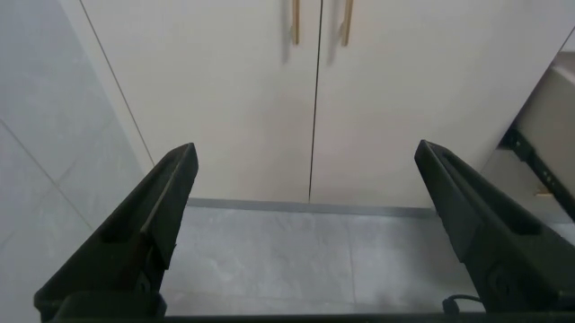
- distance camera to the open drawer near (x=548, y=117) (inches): 19.9
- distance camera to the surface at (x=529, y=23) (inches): 18.3
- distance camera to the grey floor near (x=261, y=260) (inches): 31.4
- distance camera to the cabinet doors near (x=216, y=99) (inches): 23.4
